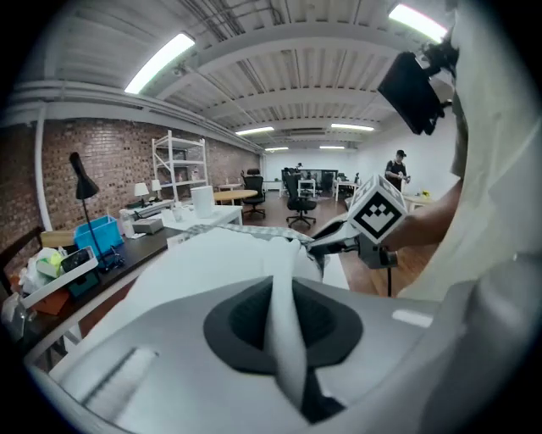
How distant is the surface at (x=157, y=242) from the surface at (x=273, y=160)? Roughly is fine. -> approx. 18 feet
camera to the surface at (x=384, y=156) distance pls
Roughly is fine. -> approx. 12 feet
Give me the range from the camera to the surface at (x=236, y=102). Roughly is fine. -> approx. 8 feet
